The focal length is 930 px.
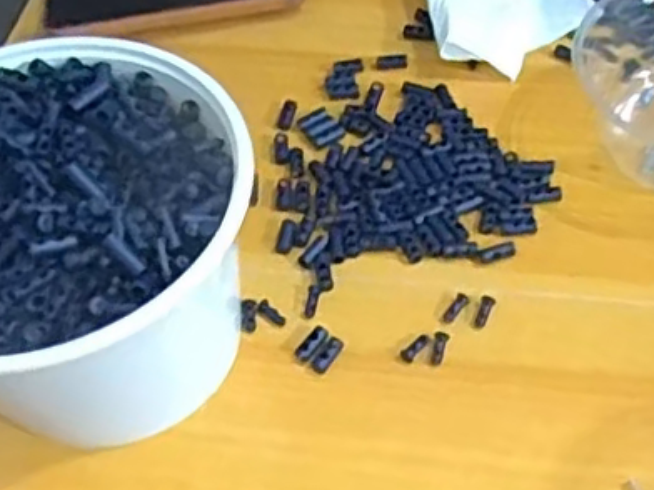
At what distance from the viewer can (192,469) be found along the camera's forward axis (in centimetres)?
41.8

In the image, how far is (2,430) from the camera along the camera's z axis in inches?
17.18

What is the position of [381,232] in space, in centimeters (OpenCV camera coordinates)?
(2.8, -0.6, 48.4)

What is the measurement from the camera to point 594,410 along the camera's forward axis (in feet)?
1.36

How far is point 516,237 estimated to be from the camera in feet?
1.56

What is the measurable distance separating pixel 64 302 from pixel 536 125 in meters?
0.29

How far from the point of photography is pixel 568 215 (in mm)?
483

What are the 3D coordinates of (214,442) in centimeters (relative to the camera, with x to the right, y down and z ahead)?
(-5.1, 9.0, 42.5)

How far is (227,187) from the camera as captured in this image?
37.3 cm

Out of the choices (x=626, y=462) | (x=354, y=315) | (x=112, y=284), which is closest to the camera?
(x=112, y=284)

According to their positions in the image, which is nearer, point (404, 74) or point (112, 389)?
point (112, 389)

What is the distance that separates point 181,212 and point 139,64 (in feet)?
0.30

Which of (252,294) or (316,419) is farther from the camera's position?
(252,294)

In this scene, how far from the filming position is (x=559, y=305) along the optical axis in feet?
1.48

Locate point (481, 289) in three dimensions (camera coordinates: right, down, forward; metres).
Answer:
(0.077, 0.022, 0.459)

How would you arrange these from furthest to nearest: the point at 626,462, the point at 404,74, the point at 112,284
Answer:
1. the point at 404,74
2. the point at 626,462
3. the point at 112,284

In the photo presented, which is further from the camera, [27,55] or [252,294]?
[252,294]

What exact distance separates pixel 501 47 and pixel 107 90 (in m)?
0.25

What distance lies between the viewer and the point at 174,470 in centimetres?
41.9

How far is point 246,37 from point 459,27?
0.13 m

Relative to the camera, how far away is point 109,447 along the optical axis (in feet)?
1.41

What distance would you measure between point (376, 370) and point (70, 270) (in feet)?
0.49
